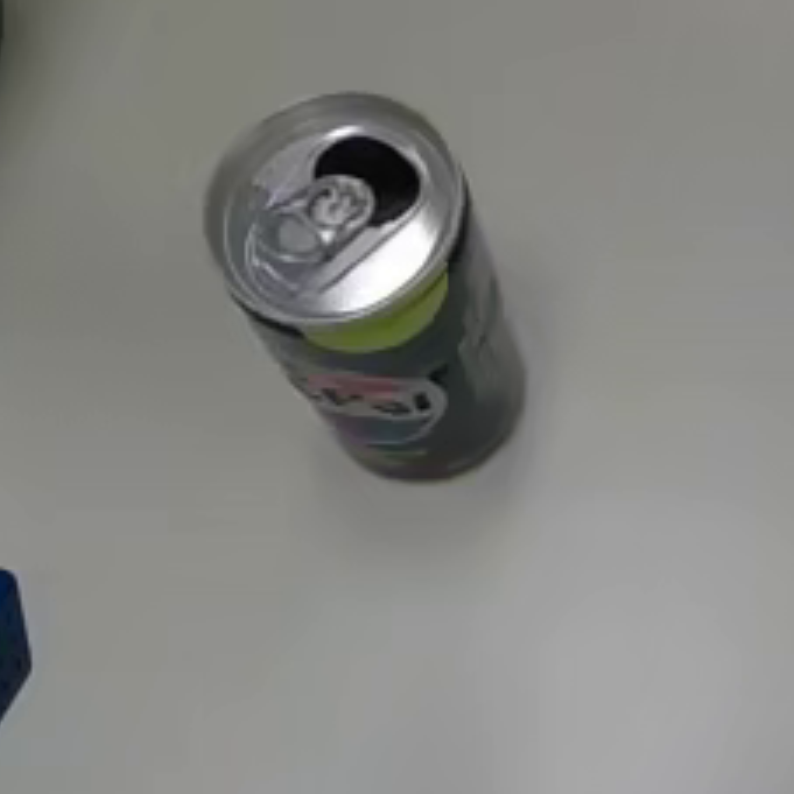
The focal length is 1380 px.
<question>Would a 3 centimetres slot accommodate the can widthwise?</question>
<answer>Nope.</answer>
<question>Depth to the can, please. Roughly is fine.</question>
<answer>The depth is 27 centimetres.</answer>
